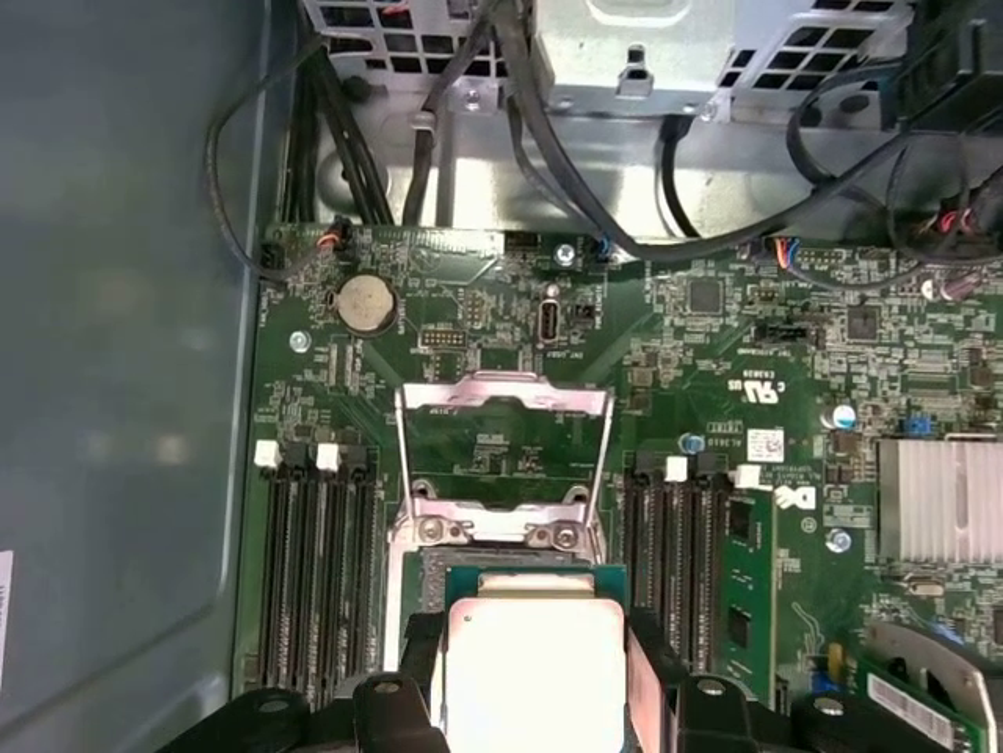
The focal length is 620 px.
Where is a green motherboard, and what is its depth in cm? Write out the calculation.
Pixel: (760, 388)
Endpoints: (250, 464), (886, 470)
Size in the image = sqrt((886 - 250)^2 + (470 - 464)^2) = 636 px
True size: about 22.0 cm
Distance = focal length * true size / size in the image = 620 * 22.0 / 636 = 21.4 cm
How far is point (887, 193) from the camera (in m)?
0.22
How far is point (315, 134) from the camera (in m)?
0.25
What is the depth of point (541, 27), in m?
0.15
